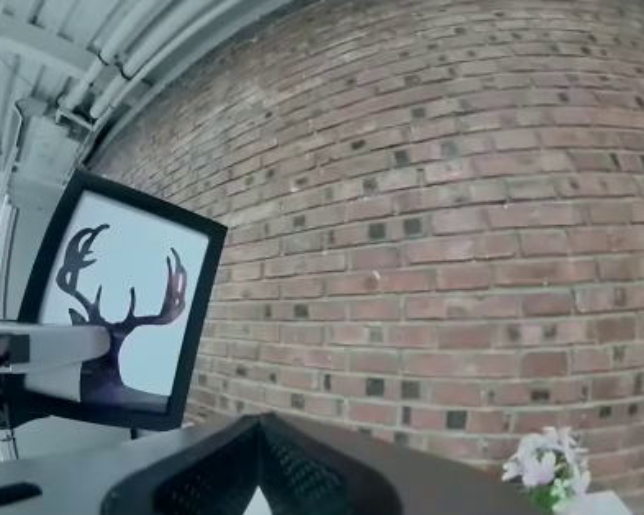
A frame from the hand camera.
Query: What depth does the camera see the spot at pixel (435, 348) at?
A) 49cm B) 19cm C) 31cm
Result: A
Query: Less than 52cm between the lens and the spot at pixel (230, 317)?
A) No B) Yes
Result: A
Query: For this photo, is the spot at pixel (138, 140) or the spot at pixel (389, 364) closer to the camera?
A) the spot at pixel (389, 364) B) the spot at pixel (138, 140)
Result: A
